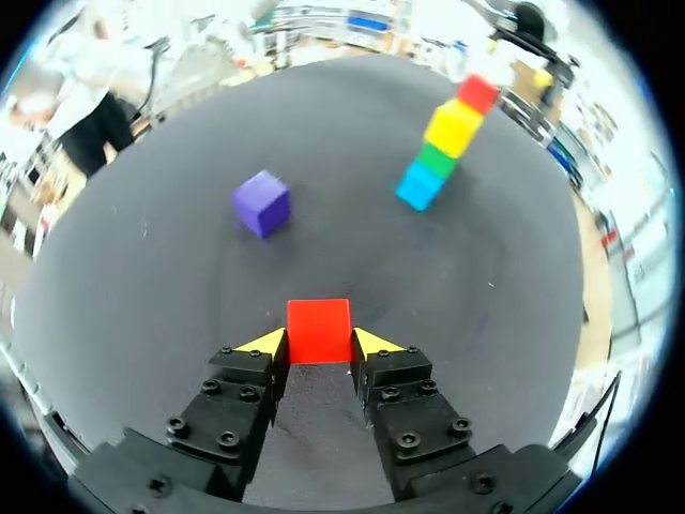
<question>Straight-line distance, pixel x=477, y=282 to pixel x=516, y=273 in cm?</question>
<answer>It's about 6.3 cm.</answer>
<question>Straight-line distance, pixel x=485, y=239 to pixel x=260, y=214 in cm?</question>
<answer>It's about 20.4 cm.</answer>
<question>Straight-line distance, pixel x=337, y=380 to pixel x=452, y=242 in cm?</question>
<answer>It's about 14.6 cm.</answer>
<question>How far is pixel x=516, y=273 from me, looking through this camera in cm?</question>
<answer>17.0 cm, roughly.</answer>
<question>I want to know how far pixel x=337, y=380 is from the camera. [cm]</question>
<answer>Somewhere near 12.4 cm.</answer>
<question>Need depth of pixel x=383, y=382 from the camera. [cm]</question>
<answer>Somewhere near 6.4 cm.</answer>
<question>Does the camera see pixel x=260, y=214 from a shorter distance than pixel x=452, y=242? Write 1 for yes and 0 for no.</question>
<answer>1</answer>
